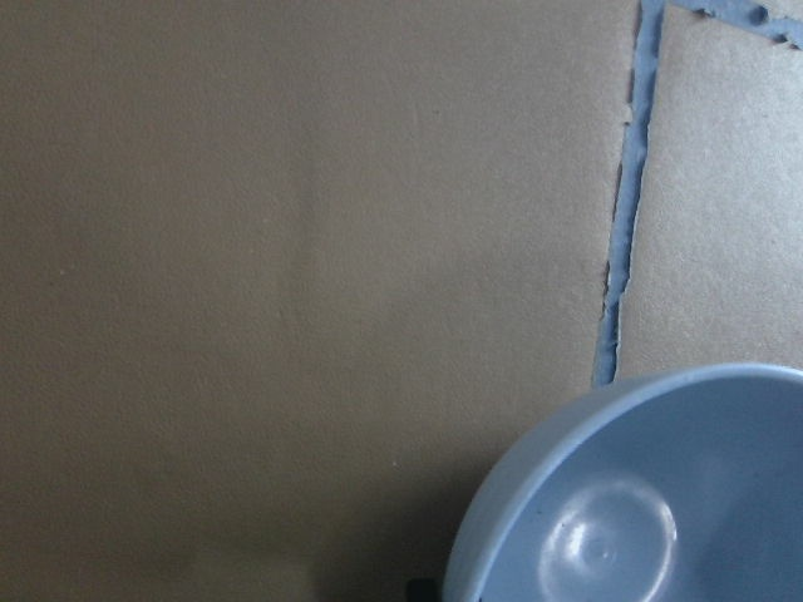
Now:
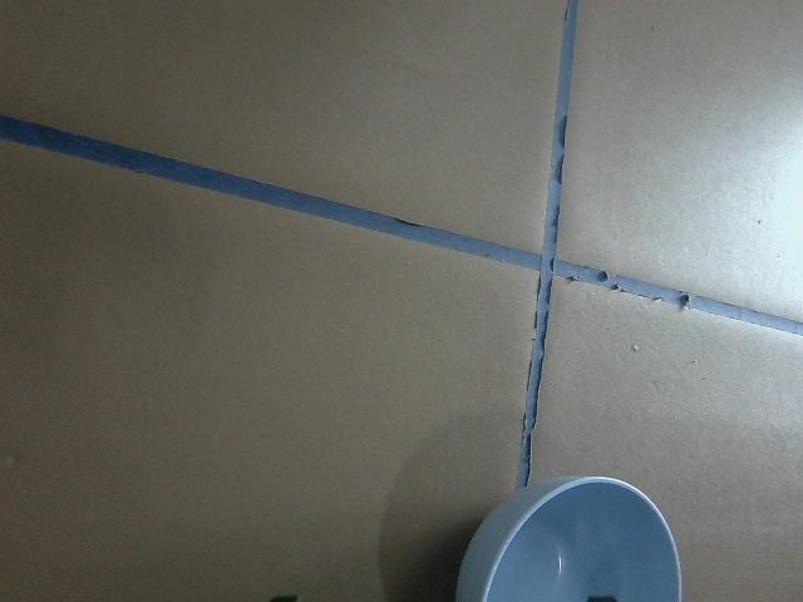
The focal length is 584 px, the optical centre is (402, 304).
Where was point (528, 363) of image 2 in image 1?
[616, 168]
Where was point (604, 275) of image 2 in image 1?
[761, 13]
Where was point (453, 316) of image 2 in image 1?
[465, 65]
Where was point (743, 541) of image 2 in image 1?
out of view
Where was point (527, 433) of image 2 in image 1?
[612, 299]
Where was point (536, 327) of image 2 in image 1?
[632, 102]
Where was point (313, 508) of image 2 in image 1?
[175, 428]
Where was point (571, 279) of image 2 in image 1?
[700, 13]
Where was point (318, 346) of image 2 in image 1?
[169, 103]
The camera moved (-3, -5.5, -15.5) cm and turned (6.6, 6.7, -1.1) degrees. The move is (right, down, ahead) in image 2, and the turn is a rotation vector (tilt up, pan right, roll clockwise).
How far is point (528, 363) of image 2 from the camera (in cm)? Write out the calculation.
In image 1: (616, 168)
Lens distortion: small
Without the rotation = (616, 168) rotated by (-6.6, -6.7, 1.1) degrees = (540, 244)
Parallax in y = 244 − 363 = -119 px
Pixels from centre = 244 − 304 = -60 px
Depth = (focal length × move down − pixels from centre × move ahead) / parallax = (584 × (-5.5) − (-60) × (-15.5)) / (-119) = (-3212 − 930) / (-119) = -4142 / (-119) = 34.8 cm
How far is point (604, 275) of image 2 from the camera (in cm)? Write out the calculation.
In image 1: (761, 13)
Lens distortion: small
Without the rotation = (761, 13) rotated by (-6.6, -6.7, 1.1) degrees = (663, 113)
Parallax in y = 113 − 275 = -162 px
Pixels from centre = 113 − 304 = -191 px
Depth = (focal length × move down − pixels from centre × move ahead) / parallax = (584 × (-5.5) − (-191) × (-15.5)) / (-162) = (-3212 − 2960.5) / (-162) = -6172.5 / (-162) = 38.1 cm
